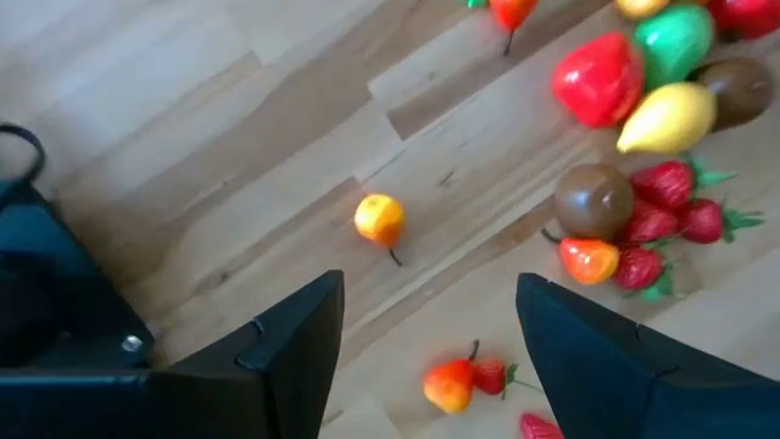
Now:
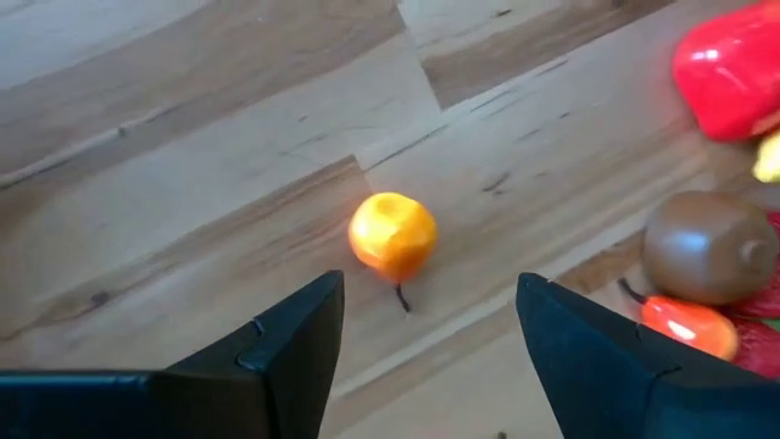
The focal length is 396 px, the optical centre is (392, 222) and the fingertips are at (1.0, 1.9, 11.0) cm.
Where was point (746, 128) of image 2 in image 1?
[608, 119]
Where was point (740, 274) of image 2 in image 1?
[608, 215]
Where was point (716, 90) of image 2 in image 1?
[582, 97]
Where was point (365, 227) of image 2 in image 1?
[361, 217]
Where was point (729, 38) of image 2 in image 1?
[585, 63]
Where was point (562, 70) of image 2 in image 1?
[475, 103]
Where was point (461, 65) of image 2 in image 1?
[410, 111]
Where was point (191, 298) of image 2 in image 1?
[272, 270]
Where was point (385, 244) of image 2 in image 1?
[373, 226]
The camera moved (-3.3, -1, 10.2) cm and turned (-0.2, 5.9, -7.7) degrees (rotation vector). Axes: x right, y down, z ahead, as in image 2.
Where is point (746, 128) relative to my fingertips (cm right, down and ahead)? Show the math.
Same point in image 1: (608, 119)
Lens distortion: small
Corrected for the turn = (608, 119) rotated by (0.2, -5.9, 7.7) degrees = (569, 148)
Disparity in x = 569 - 746 = -177 px
Pixels from centre = 569 - 392 = 177 px
Depth = (focal length * move right - pixels from centre * move ahead) / disparity = (396 * (-3.3) - 177 * 10.2) / (-177) = (-1306.8 - 1805.4) / (-177) = -3112.2 / (-177) = 17.6 cm
Right of the camera ≈ 16.0 cm
Down from the camera ≈ -4.2 cm
Offset = (right, down, depth) - fingertips = (16.0, -4.2, 17.6) - (1.0, 1.9, 11.0) = (15.0, -6.1, 6.6) cm
Is that point where the fingertips would close? no
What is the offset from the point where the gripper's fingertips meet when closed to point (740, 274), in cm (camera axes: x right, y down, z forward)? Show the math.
Same point in image 1: (608, 215)
Lens distortion: small
Corrected for the turn = (608, 215) rotated by (0.2, -5.9, 7.7) degrees = (557, 239)
Disparity in x = 557 - 740 = -183 px
Pixels from centre = 557 - 392 = 165 px
Depth = (focal length * move right - pixels from centre * move ahead) / disparity = (396 * (-3.3) - 165 * 10.2) / (-183) = (-1306.8 - 1683) / (-183) = -2989.8 / (-183) = 16.3 cm
Right of the camera ≈ 14.5 cm
Down from the camera ≈ 2.2 cm
Offset = (right, down, depth) - fingertips = (14.5, 2.2, 16.3) - (1.0, 1.9, 11.0) = (13.5, 0.3, 5.3) cm
Is that point where the fingertips would close? no
